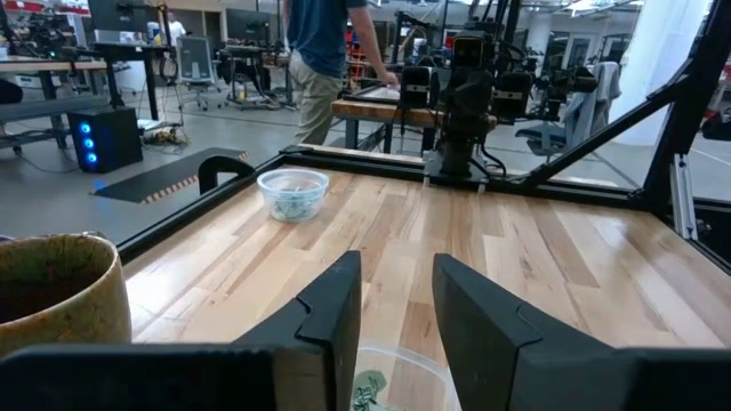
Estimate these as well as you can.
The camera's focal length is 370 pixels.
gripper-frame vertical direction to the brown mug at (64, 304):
down
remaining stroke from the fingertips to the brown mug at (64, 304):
64 mm
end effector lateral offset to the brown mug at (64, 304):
167 mm to the left
